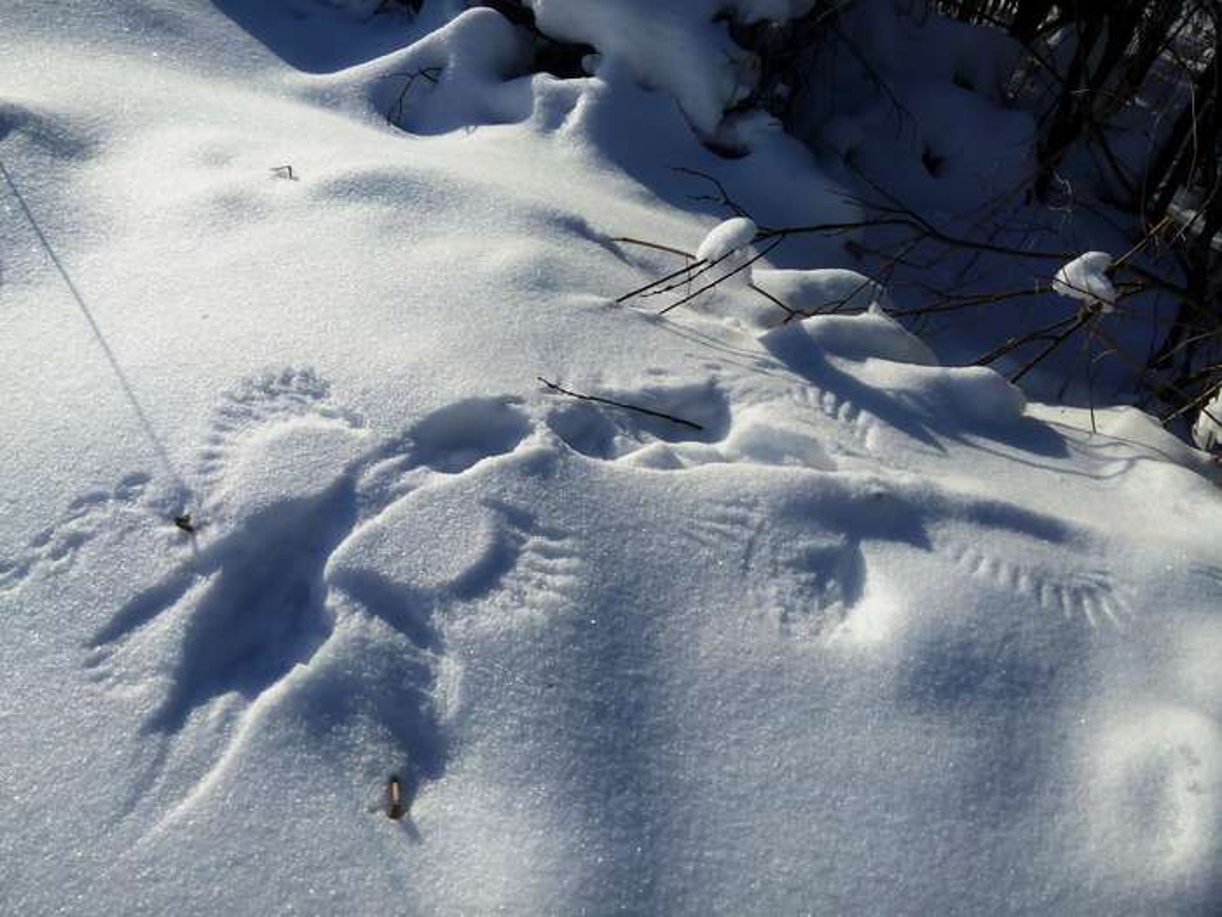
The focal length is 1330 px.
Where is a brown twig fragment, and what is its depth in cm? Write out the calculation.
Pixel: (618, 404)
Edges: (536, 378), (702, 427)
Span in the image = sqrt((702 - 536)^2 + (427 - 378)^2) = 173 px
Real span ≈ 16.0 cm
Distance from the camera = focal length * real span / span in the image = 1330 * 16.0 / 173 = 123.0 cm
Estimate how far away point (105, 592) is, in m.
1.03
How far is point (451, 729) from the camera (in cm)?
98.2
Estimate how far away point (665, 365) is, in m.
1.28
